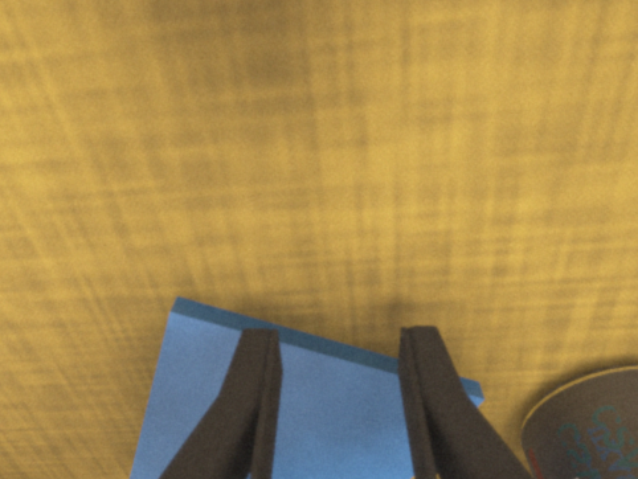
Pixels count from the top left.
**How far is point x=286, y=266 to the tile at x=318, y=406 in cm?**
Going straight from point x=286, y=266 to the tile at x=318, y=406 covers 4.7 cm.

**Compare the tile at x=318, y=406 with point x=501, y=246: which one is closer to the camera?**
Measured from the camera, the closer of the tile at x=318, y=406 and point x=501, y=246 is point x=501, y=246.

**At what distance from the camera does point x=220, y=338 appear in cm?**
The camera sees point x=220, y=338 at a depth of 11.4 cm.

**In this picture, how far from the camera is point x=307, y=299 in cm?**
Relative to the camera, point x=307, y=299 sits at a depth of 11.4 cm.

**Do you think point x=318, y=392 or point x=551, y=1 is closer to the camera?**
Weighing point x=318, y=392 against point x=551, y=1 for camera distance, the nearer is point x=551, y=1.

